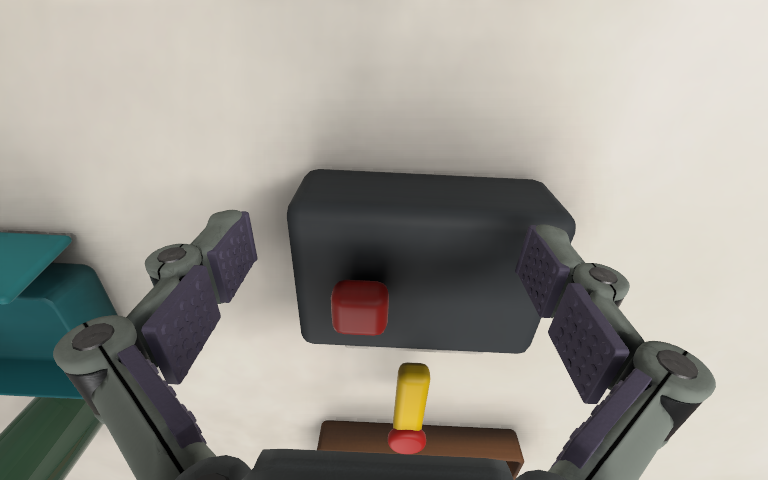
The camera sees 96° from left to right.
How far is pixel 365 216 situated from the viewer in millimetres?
150

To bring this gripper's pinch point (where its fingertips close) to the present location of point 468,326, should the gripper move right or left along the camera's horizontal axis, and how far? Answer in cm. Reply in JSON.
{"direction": "right", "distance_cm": 4.3}

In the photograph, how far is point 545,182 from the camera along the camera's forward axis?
191 millimetres

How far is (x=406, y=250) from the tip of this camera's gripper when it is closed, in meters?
0.02

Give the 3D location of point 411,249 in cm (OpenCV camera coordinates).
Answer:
(1.2, 0.4, 15.7)

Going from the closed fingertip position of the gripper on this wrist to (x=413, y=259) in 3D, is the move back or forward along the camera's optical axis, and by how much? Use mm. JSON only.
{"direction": "forward", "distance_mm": 20}

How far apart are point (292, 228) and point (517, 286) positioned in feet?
0.36

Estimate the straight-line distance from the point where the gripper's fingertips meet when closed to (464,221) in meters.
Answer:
0.04

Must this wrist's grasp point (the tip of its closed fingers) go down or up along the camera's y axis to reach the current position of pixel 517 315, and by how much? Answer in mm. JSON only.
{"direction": "down", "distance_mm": 38}

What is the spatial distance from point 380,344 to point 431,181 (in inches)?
3.62

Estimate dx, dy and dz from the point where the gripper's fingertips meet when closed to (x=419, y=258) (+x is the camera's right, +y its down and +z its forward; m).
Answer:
(0.015, 0.008, 0.020)

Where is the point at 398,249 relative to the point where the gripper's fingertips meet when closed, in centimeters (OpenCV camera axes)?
(0.5, 0.4, 1.7)

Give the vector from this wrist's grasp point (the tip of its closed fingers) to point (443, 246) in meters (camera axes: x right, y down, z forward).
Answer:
(0.025, 0.003, 0.016)

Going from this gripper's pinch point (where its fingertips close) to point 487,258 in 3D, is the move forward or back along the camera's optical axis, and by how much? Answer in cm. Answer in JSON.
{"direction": "forward", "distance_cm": 1.9}

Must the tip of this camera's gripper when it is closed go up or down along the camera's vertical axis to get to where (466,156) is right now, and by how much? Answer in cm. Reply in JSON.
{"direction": "up", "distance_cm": 4.4}

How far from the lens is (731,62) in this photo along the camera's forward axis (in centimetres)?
15.8

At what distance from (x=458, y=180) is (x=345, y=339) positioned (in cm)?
10.4

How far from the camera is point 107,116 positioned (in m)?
0.18

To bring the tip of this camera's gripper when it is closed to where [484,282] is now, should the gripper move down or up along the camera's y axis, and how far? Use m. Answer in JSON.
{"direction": "down", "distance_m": 0.020}

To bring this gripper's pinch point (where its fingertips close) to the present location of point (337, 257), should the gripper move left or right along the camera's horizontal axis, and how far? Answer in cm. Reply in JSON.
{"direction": "left", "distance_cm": 2.3}
